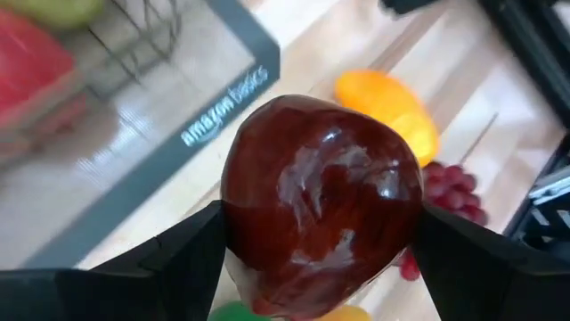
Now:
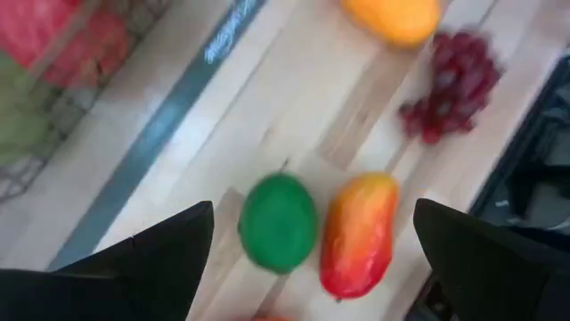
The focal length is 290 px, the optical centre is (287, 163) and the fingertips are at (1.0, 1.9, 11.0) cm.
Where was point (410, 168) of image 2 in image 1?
[382, 295]
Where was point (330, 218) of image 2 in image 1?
out of view
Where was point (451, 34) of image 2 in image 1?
[444, 166]
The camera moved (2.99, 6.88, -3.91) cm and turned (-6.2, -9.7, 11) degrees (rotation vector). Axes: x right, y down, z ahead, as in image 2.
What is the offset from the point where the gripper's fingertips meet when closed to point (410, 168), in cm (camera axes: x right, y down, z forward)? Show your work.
In image 1: (382, 295)
Lens distortion: small
With the camera's turn undone = (382, 295) rotated by (6.2, 9.7, -11) degrees = (457, 242)
Shift in y = 242 - 168 = 74 px
Pixels from centre = 242 - 163 = 79 px
Depth = (focal length * move down - pixels from centre * move ahead) / shift = (290 * 6.88 - 79 * (-3.91)) / 74 = (1995.2 - (-308.89)) / 74 = 2304.09 / 74 = 31.1 cm
Right of the camera = (x - centre x) * depth / focal length = (410 - 287) * 31.1 / 290 = 13.2 cm
Down from the camera = (y - centre y) * depth / focal length = (168 - 163) * 31.1 / 290 = 0.5 cm
Offset = (right, down, depth) - fingertips = (13.2, 0.5, 31.1) - (1.0, 1.9, 11.0) = (12.2, -1.4, 20.1) cm
Between the fingers? no
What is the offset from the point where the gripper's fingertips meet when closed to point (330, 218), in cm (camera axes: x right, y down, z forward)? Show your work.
In image 1: out of view, so can't triangulate
Depth ≈ 26.3 cm
Right of the camera ≈ 4.0 cm
Down from the camera ≈ 5.1 cm
Offset = (right, down, depth) - fingertips = (4.0, 5.1, 26.3) - (1.0, 1.9, 11.0) = (3.0, 3.2, 15.3) cm
Between the fingers? no
